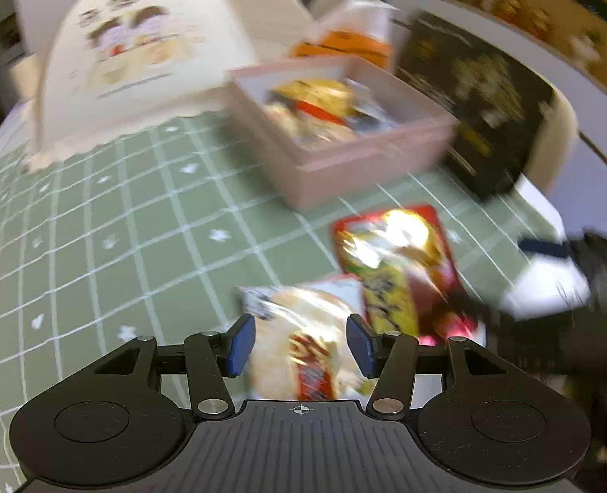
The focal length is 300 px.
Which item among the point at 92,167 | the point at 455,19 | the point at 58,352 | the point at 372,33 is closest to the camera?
the point at 58,352

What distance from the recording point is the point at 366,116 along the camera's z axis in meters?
0.320

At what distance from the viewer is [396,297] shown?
8.18 inches

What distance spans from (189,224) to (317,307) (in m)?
0.137

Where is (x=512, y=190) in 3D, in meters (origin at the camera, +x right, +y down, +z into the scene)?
(0.251, -0.068, 0.289)

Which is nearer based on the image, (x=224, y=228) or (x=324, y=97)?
(x=224, y=228)

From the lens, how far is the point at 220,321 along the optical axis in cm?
19.9

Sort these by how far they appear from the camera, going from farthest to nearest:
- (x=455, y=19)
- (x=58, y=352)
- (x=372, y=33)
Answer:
1. (x=455, y=19)
2. (x=372, y=33)
3. (x=58, y=352)

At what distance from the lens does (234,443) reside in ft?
0.158

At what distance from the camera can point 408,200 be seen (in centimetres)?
28.1

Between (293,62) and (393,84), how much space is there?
0.132 metres

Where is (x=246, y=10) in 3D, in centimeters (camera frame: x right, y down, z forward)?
(-12.4, -52.2, 49.3)

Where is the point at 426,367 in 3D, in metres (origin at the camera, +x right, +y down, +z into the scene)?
(0.041, 0.040, 0.087)

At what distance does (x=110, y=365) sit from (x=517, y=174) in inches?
14.36

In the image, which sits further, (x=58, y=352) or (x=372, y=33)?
(x=372, y=33)

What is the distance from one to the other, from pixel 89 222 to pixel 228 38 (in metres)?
0.302

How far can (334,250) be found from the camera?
241mm

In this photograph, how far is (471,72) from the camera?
0.814 ft

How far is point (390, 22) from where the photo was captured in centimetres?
37.6

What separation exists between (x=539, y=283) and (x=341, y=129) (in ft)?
0.849

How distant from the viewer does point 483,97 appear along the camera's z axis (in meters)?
0.247

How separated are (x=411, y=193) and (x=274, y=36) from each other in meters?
0.525
